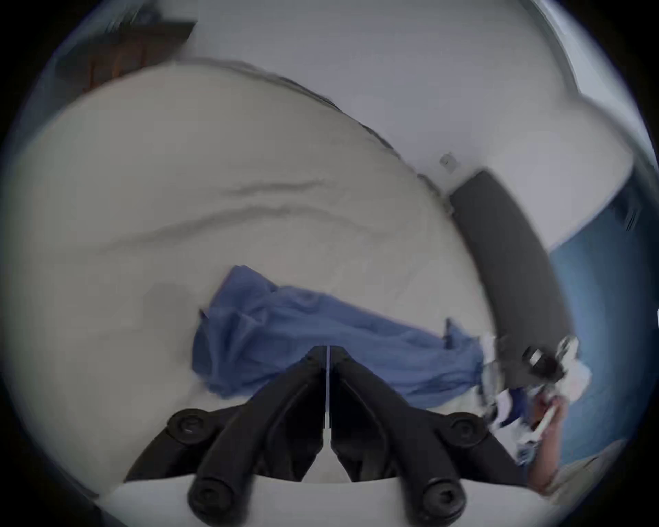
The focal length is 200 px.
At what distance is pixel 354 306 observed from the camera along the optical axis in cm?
25.6

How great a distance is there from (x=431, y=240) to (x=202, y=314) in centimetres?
75.0

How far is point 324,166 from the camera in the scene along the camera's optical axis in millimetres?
393

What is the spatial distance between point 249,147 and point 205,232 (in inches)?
7.44

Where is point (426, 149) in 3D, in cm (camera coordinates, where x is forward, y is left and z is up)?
(112.4, -69.1, 82.0)

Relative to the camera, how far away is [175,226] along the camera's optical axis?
0.150m

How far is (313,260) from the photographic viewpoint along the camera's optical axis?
0.248m

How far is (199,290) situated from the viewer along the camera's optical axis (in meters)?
0.146

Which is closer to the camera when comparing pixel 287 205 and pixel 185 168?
pixel 185 168

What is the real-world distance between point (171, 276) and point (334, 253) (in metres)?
0.208

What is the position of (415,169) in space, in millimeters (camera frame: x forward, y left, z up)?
(1276, -649, 718)

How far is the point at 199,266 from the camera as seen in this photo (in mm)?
153

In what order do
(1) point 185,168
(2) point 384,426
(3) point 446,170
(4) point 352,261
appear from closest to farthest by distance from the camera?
(2) point 384,426
(1) point 185,168
(4) point 352,261
(3) point 446,170

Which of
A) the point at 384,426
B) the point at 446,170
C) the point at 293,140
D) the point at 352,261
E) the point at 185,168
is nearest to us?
the point at 384,426

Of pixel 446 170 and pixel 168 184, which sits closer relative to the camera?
pixel 168 184

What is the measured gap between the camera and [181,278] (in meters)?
0.138

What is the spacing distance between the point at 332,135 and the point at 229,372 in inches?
25.68

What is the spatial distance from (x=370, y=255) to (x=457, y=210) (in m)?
1.392

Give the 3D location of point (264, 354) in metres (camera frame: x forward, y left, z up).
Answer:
(0.157, 0.058, -0.082)

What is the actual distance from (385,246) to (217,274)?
0.329 metres

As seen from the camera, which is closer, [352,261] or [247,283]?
[247,283]

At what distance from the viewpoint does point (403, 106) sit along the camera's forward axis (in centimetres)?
89.4

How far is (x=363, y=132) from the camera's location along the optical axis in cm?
89.7
